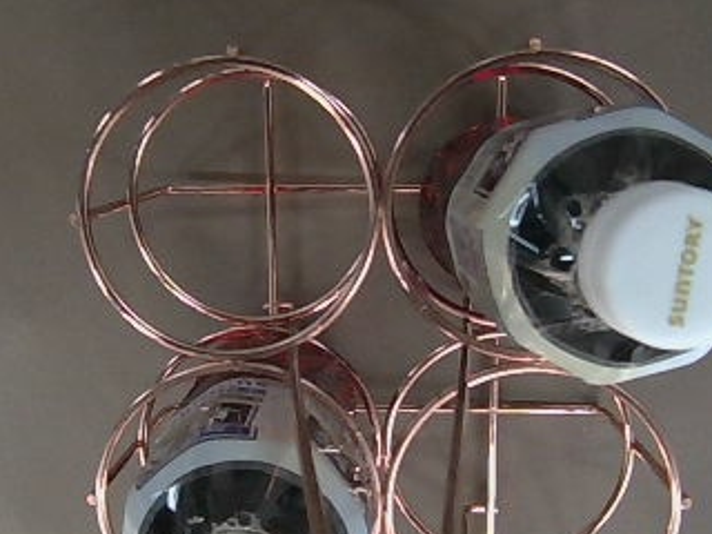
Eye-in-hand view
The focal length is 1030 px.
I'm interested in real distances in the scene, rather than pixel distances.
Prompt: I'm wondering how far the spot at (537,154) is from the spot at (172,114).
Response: 21.5 cm

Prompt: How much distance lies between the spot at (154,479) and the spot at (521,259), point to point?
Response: 10.1 cm

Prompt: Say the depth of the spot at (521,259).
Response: 22.8 cm

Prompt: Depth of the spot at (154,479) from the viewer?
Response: 24.5 cm

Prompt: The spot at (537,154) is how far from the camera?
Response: 23.2 cm

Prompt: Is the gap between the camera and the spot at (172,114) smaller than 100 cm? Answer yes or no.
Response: yes

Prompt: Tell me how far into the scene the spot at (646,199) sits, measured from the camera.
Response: 19.3 cm

